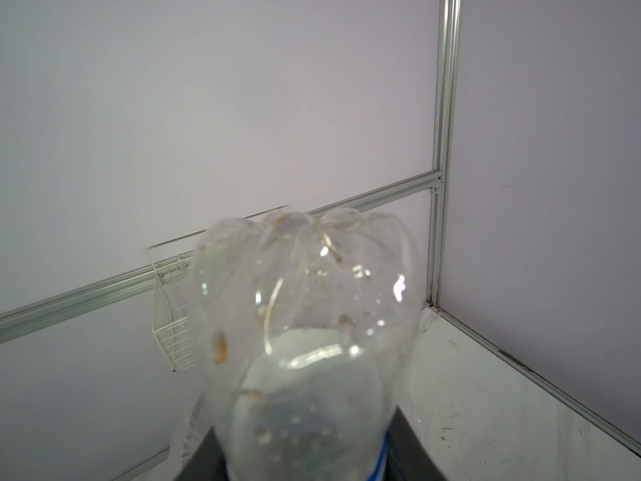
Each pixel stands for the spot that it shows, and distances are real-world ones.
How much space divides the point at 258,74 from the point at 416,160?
433mm

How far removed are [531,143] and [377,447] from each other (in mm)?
671

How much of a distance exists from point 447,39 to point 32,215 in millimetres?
832

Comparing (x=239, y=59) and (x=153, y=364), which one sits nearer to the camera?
(x=239, y=59)

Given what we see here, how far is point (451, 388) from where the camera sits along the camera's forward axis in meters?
0.640

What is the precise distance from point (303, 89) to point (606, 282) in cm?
65.7

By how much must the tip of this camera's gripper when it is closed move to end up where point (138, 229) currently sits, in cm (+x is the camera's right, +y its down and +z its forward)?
(-30.0, -6.6, 34.8)

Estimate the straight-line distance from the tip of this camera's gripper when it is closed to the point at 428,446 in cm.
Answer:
59.9

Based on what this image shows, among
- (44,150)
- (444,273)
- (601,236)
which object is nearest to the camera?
(44,150)

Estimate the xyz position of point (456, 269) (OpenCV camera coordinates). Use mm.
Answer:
(401, 81, 811)

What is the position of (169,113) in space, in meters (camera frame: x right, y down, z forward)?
(-0.236, -0.185, 0.412)

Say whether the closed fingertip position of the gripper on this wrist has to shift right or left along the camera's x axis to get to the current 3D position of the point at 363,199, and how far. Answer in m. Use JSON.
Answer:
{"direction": "right", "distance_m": 0.102}

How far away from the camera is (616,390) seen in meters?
0.556

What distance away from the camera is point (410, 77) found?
1.996 feet

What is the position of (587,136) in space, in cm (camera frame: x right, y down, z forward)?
(46.1, -16.8, 47.7)

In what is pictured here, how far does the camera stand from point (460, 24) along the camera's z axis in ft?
1.953

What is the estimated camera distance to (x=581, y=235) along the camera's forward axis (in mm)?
529

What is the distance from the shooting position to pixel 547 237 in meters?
0.578

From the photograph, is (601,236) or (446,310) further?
(446,310)

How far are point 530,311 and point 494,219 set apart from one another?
21.9 cm

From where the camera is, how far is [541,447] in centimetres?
52.5

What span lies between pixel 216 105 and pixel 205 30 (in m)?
0.097

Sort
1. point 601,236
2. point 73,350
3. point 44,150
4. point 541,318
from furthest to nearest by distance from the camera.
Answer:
point 541,318 → point 601,236 → point 73,350 → point 44,150

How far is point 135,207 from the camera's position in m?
0.430

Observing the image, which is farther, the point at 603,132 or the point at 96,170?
the point at 603,132

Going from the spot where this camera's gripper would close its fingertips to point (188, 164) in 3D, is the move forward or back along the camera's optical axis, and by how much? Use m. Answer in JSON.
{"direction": "forward", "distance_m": 0.352}

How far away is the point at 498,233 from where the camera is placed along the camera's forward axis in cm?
66.7
